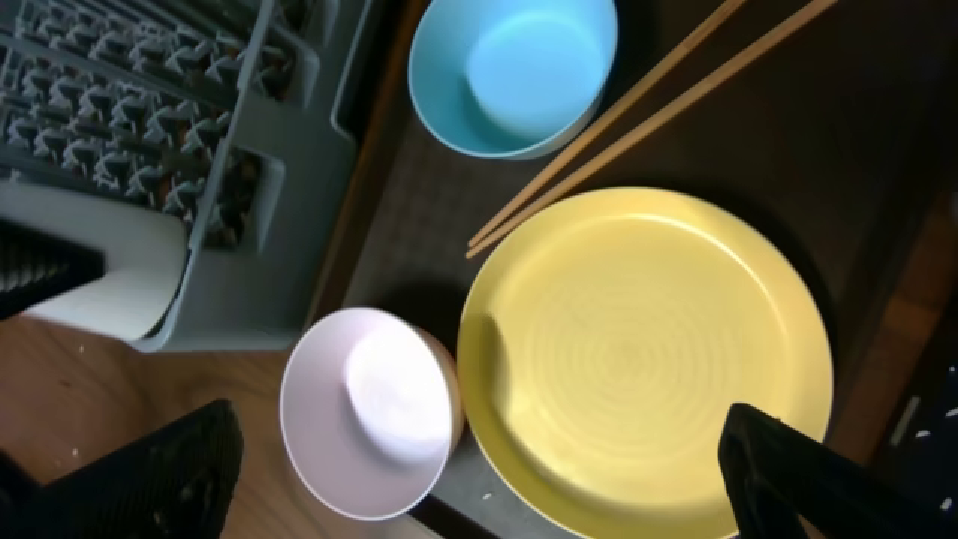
In this image, how far are the gripper's fingertips from the yellow plate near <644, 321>, in millimeters? Number only.
196
In this image, how far are the gripper's fingertips from the grey dish rack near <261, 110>, in millimeters? Number only.
255
In this image, how far are the gripper's fingertips from the white bowl near <370, 410>, in millimeters? Number only.
252
